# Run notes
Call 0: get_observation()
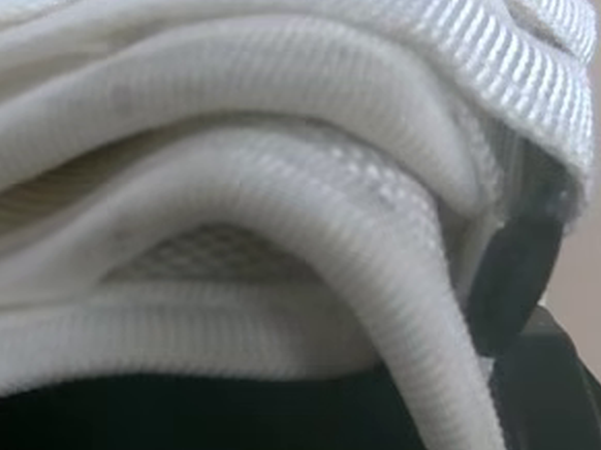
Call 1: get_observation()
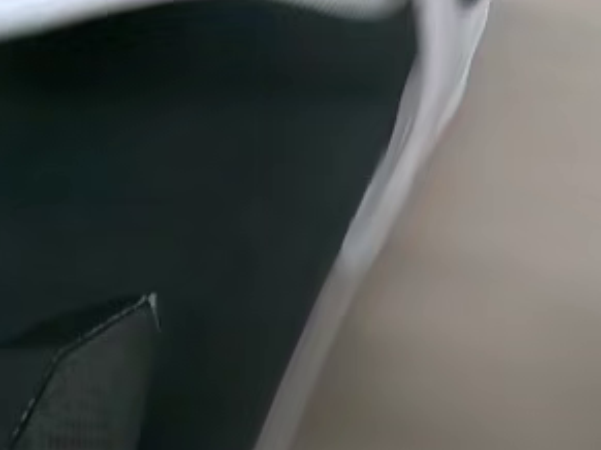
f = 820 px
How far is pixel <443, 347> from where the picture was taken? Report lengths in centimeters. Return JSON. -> {"result_cm": 13.3}
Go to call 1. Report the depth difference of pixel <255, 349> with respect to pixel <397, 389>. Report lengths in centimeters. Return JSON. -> {"result_cm": -2.2}
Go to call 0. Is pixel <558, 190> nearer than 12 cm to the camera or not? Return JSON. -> {"result": true}
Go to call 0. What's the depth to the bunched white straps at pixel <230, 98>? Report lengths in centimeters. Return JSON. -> {"result_cm": 5.7}
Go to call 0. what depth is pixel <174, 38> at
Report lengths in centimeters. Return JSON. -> {"result_cm": 5.9}
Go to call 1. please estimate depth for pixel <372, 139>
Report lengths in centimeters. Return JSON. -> {"result_cm": 12.3}
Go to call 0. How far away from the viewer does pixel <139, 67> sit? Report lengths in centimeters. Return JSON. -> {"result_cm": 5.8}
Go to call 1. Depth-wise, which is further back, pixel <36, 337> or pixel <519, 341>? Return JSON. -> {"result": "pixel <519, 341>"}
